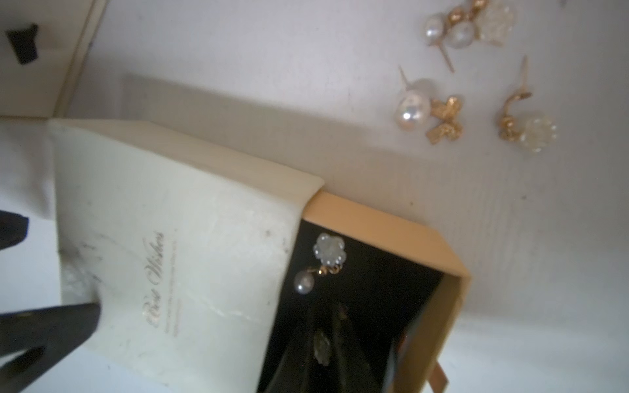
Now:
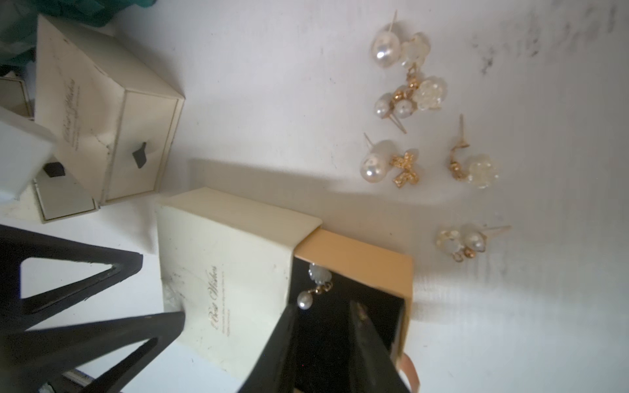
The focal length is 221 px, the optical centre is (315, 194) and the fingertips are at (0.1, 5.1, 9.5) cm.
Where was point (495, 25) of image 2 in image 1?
out of view
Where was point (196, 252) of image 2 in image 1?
[129, 210]
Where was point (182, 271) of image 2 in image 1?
[99, 241]
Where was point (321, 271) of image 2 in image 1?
[332, 249]
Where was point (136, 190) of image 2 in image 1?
[17, 110]
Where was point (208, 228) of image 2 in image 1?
[153, 170]
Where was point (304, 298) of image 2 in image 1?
[304, 279]
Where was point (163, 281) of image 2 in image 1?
[63, 256]
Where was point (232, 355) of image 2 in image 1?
[180, 363]
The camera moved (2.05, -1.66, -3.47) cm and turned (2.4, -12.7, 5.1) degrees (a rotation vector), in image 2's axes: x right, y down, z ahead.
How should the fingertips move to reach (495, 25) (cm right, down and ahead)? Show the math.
Same point in image 1: out of view, so can't triangulate
Estimated depth ≈ 8.6 cm
Right of the camera ≈ 7.0 cm
Down from the camera ≈ -6.1 cm
From the fingertips = (right, down, depth) − fingertips = (7.0, -6.1, 8.6) − (0.1, 5.1, 9.5) = (6.9, -11.2, -0.9) cm
Would closing now pinch that exact spot? no
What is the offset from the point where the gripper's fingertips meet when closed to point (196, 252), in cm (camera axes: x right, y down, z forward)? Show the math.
Same point in image 1: (129, 210)
Lens distortion: small, but non-square pixels can throw off triangulation
Estimated depth ≈ 12.2 cm
Right of the camera ≈ -6.6 cm
Down from the camera ≈ 3.0 cm
From the fingertips = (right, down, depth) − fingertips = (-6.6, 3.0, 12.2) − (0.1, 5.1, 9.5) = (-6.7, -2.1, 2.7) cm
Would closing now pinch that exact spot? no
